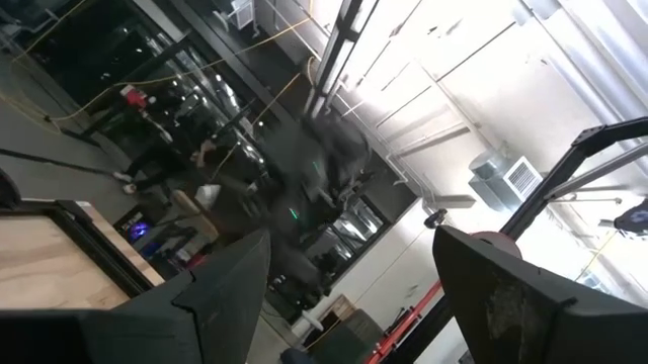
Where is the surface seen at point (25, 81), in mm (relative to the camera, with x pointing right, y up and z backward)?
(-3683, 1276, -3980)

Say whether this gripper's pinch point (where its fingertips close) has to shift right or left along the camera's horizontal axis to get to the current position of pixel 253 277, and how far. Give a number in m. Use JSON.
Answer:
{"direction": "left", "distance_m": 0.029}

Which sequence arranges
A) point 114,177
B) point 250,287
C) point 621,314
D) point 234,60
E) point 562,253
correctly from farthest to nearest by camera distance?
point 234,60, point 114,177, point 562,253, point 250,287, point 621,314

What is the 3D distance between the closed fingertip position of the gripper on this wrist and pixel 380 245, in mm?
4504

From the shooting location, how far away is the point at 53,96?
13.313 ft

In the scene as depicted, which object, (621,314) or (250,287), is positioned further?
(250,287)

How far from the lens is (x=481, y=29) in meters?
2.178

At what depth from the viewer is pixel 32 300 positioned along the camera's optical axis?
17.33 inches

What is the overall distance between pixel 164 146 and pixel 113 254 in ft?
12.511

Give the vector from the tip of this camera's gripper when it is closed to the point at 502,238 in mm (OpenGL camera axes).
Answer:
(323, -81, -506)

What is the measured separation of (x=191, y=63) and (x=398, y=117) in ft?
9.299

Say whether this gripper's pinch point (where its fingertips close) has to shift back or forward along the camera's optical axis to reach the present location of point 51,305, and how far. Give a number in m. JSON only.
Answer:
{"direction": "forward", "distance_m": 0.349}

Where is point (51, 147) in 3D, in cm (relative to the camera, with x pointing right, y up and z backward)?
(-276.3, 38.4, -325.5)

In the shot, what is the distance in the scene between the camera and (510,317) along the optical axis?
0.227 ft

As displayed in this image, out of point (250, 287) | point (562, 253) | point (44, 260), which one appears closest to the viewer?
point (250, 287)

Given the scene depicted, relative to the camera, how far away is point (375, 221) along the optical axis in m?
4.575

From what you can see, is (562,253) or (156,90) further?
(156,90)

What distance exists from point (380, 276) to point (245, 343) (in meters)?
4.524

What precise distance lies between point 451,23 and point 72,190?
133.52 inches

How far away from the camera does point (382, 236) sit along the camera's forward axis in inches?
177.70

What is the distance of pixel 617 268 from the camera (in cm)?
275.9

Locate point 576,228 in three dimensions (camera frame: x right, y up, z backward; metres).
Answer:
(2.198, -0.375, -2.847)

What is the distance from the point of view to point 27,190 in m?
2.350

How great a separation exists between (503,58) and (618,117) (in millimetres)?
889

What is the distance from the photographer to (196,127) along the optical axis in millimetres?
4179

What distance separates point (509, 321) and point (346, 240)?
446.9cm

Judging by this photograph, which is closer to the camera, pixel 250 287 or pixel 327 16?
pixel 250 287
